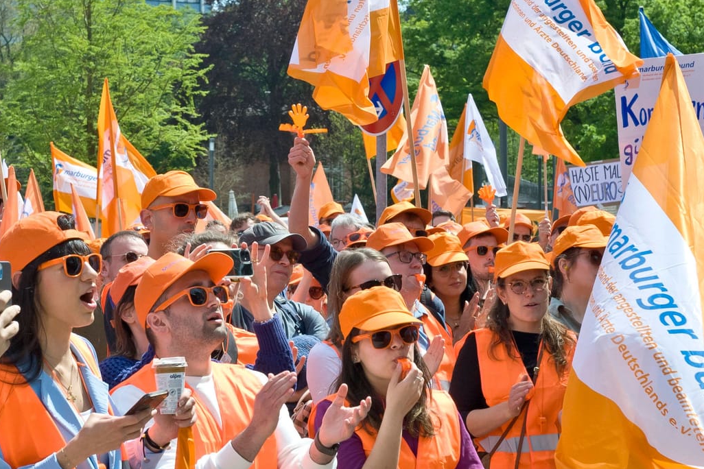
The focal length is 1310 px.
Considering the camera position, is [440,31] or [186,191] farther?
[440,31]

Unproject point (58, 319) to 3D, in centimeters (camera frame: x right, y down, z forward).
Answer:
(-94, 27, 414)

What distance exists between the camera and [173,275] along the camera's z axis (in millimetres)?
4401

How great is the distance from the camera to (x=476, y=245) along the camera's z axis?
865 centimetres

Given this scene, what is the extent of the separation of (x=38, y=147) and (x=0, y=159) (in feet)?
88.0

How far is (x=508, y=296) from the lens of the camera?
594 cm

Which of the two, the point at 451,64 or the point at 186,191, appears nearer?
the point at 186,191

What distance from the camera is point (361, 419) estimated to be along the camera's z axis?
4.24 m

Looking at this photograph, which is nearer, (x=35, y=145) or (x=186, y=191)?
(x=186, y=191)

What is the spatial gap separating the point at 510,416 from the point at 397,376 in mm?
1359

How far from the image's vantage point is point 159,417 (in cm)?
398

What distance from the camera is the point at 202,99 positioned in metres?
54.3

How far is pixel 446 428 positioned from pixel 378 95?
5.23 m

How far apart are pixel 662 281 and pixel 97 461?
1.81m

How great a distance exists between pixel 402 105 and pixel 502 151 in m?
25.2

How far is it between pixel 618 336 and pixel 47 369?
177cm

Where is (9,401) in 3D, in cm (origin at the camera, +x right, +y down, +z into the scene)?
(-104, 51, 393)

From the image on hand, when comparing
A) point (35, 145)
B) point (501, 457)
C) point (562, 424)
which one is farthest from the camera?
point (35, 145)

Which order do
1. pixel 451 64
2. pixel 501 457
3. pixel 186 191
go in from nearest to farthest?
pixel 501 457 → pixel 186 191 → pixel 451 64

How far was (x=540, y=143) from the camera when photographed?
8387mm

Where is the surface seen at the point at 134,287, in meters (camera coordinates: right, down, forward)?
(-0.90, 0.22, 5.36)

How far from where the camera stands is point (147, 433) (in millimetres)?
4208

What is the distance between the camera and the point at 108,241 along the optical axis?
6892 millimetres
